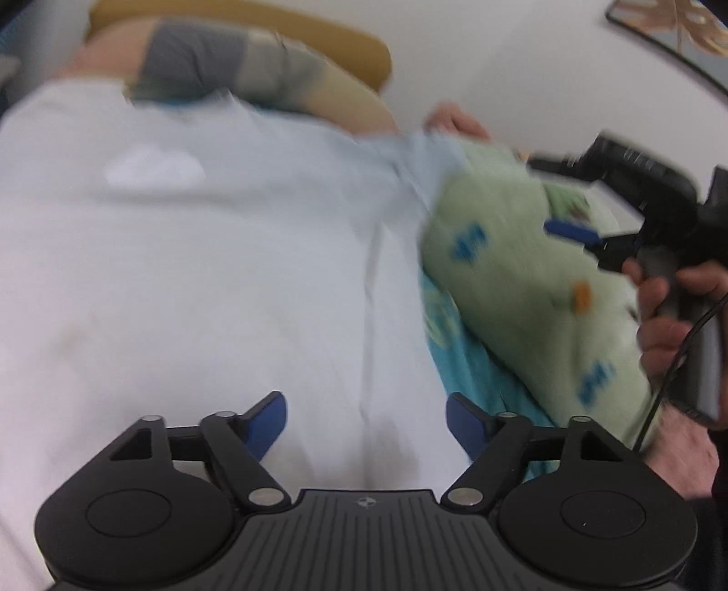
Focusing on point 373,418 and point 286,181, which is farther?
point 286,181

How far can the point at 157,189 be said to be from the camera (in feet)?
0.772

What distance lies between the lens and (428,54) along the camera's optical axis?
2.793ft

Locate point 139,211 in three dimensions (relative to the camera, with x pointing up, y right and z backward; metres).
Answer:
(0.083, -0.178, -0.214)

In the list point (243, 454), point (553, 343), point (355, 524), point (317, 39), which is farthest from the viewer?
point (317, 39)

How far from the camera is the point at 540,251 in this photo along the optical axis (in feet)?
1.172

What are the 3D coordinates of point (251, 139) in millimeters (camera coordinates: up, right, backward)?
(212, -137, -351)

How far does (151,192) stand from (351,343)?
8.29 inches

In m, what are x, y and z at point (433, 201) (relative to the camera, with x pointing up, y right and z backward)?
(0.138, 0.080, -0.384)

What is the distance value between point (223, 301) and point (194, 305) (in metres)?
0.019

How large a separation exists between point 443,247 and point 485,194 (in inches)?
3.30

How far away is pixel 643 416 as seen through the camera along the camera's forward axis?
0.314m

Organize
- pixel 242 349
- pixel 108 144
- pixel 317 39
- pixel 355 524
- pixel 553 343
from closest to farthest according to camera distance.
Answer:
pixel 355 524, pixel 242 349, pixel 108 144, pixel 553 343, pixel 317 39

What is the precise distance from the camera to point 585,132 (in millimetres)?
697

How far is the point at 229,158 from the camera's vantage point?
1.001 feet

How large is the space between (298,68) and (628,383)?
2.198 feet

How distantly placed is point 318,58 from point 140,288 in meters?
0.531

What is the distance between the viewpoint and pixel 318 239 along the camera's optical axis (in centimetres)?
29.8

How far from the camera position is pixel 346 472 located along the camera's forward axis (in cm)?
17.9

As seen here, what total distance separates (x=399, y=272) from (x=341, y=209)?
94 millimetres

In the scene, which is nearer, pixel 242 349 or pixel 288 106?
pixel 242 349

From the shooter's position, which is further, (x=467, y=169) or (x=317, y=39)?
(x=317, y=39)

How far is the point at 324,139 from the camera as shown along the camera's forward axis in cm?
41.2
